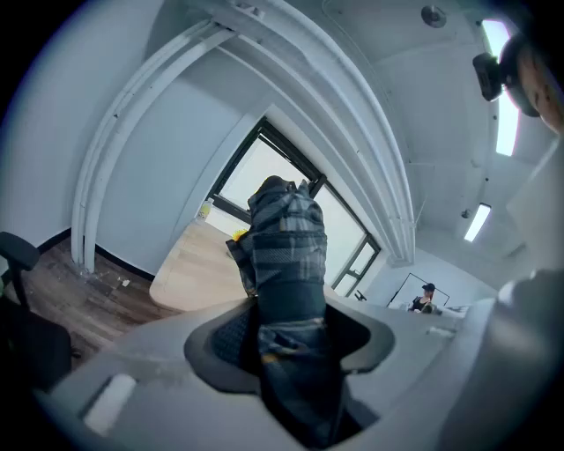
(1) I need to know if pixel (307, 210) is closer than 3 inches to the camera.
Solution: No.
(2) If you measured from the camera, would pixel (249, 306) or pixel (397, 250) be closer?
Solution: pixel (249, 306)
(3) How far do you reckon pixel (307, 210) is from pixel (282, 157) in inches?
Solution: 53.8
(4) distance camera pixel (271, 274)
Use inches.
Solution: 3.1
